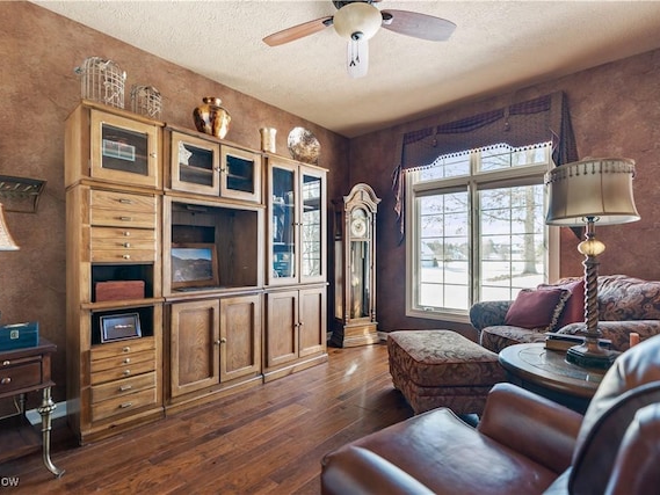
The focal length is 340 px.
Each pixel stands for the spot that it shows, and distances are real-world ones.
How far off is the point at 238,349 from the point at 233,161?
62.8 inches

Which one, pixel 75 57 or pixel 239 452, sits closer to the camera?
pixel 239 452

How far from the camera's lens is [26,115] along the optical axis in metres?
2.22

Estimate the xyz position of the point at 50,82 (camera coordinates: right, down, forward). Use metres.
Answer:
(-1.91, -1.12, 2.32)

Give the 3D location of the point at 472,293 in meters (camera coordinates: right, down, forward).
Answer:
(1.61, 0.52, 3.90)

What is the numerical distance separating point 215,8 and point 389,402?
10.1 feet

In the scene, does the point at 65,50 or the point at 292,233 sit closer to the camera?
the point at 65,50

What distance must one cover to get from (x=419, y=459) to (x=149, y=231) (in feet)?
6.87

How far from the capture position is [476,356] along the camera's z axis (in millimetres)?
2254

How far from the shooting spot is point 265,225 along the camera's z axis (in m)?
3.15

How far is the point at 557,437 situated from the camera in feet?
3.64

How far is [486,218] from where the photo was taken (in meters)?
3.86

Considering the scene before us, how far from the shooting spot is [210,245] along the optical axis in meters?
3.17

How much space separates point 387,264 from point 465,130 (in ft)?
6.09

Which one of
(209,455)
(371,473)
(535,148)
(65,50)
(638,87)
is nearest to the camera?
(371,473)

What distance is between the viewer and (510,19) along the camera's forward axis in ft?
8.00

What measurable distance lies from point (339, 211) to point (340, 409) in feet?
8.01

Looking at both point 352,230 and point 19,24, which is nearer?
point 19,24

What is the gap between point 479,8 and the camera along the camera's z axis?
91.8 inches

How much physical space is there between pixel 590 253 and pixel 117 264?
9.02 ft

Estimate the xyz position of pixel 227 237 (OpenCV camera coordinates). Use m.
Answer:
(-0.98, -0.10, 3.28)

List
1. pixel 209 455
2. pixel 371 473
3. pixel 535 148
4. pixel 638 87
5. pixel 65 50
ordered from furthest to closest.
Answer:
pixel 535 148 > pixel 638 87 > pixel 65 50 > pixel 209 455 > pixel 371 473

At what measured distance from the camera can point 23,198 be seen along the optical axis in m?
2.21
